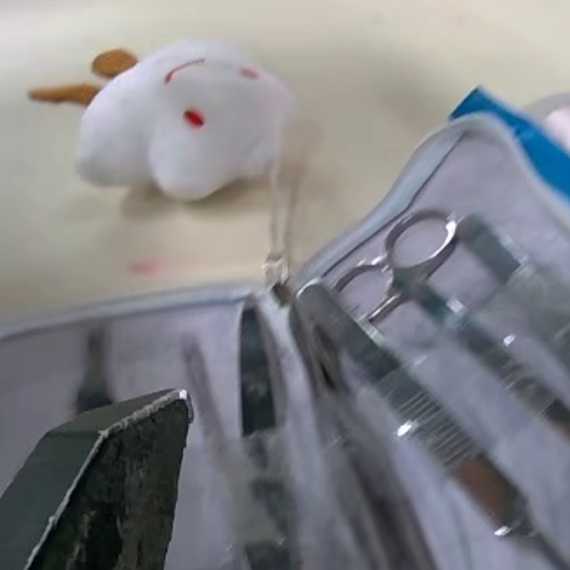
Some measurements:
narrower than 0.1 m, the white plush toy? yes
depth from camera for the white plush toy
(Unit: m) 0.253 m
